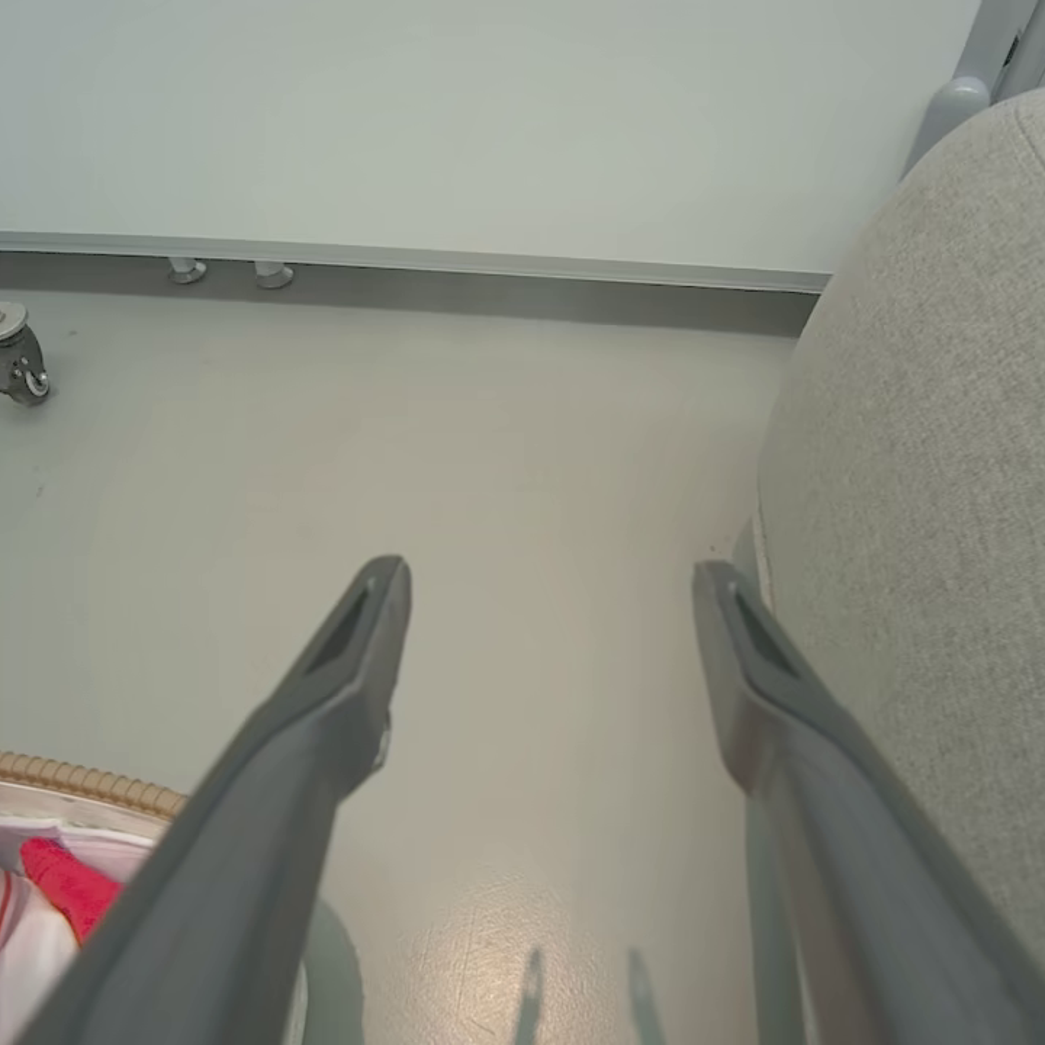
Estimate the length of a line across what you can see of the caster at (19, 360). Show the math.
True size ≈ 6.5 cm
Edges: (11, 398), (27, 328)
Size in the image = √((27 - 11)² + (398 - 328)²) = 72 px
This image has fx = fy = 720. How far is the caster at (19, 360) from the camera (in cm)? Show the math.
Distance = focal length · true size / size in the image = 720 · 6.5 / 72 = 65.0 cm
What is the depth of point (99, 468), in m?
0.619
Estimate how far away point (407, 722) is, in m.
0.474
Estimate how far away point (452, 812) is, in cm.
43.9
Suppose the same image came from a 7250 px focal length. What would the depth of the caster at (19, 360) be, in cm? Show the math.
Distance = focal length · true size / size in the image = 7250 · 6.5 / 72 = 654.5 cm
